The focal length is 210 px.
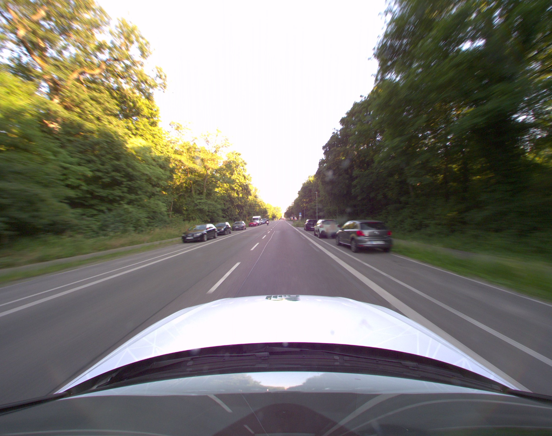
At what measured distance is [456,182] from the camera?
20330mm

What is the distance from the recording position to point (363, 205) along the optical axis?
2335 centimetres

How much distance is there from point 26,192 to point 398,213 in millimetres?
24765

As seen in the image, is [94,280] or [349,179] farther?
[349,179]

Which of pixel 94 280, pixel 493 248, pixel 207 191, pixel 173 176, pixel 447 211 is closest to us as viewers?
pixel 94 280

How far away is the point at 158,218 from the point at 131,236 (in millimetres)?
5475

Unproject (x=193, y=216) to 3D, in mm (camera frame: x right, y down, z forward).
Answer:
(-14476, -49, 34511)

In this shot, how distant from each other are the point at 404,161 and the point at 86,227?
21475 millimetres

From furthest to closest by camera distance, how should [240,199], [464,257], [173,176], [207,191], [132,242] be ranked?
[240,199]
[207,191]
[173,176]
[132,242]
[464,257]

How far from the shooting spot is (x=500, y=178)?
35.1 ft

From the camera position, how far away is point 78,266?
837cm

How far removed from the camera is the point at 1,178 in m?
10.0

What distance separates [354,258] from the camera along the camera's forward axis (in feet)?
25.2

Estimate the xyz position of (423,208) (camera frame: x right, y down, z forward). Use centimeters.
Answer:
(1076, -59, 1549)

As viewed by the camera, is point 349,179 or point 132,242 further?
point 349,179

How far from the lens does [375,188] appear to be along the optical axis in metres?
19.7

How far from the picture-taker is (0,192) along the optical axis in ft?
32.3

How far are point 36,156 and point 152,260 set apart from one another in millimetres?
11379

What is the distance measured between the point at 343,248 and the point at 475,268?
5167 millimetres

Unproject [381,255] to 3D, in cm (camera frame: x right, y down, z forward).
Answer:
(415, 155, 839)

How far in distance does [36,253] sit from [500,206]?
23090mm

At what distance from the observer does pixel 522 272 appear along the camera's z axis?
4685 mm
